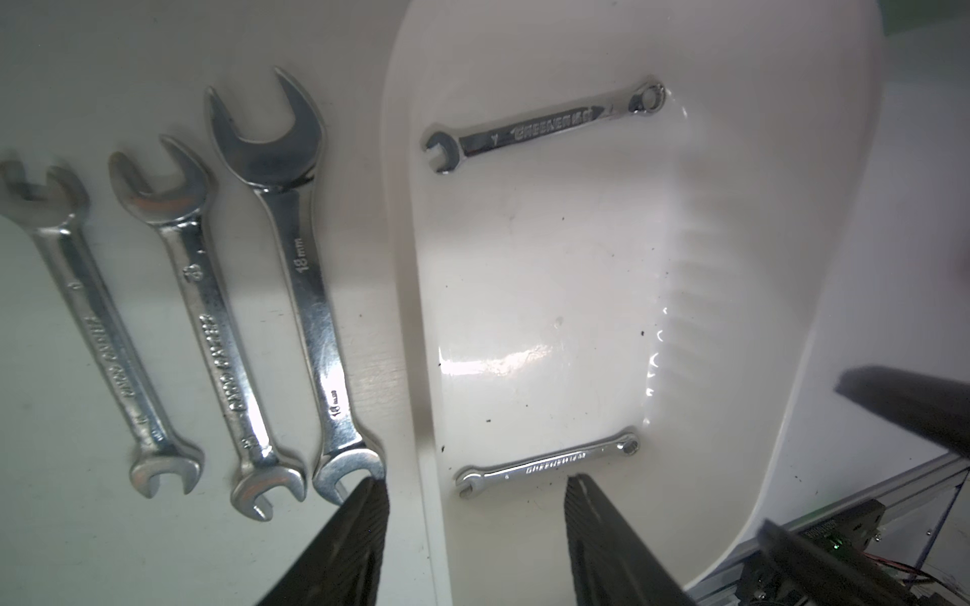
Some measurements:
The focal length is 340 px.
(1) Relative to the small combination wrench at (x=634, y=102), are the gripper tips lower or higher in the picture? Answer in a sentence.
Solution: In the picture, the gripper tips appear lower than the small combination wrench at (x=634, y=102).
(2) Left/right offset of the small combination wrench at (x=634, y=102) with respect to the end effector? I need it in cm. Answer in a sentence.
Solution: To line the gripper up with the small combination wrench at (x=634, y=102), it needs to move 7.0 cm right.
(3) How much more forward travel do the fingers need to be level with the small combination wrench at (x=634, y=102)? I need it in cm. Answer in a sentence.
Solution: Looking down the gripper's axis, the fingertips are behind the small combination wrench at (x=634, y=102) by 11.2 cm.
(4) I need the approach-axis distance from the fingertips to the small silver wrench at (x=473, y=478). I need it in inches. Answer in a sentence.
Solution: Ignoring sideways offset, the small silver wrench at (x=473, y=478) is ahead of the fingertips along the gripper's axis by 2.5 in.
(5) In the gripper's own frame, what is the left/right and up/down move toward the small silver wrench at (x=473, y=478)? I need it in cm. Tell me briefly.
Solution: It's 0.4 cm left and 8.2 cm down.
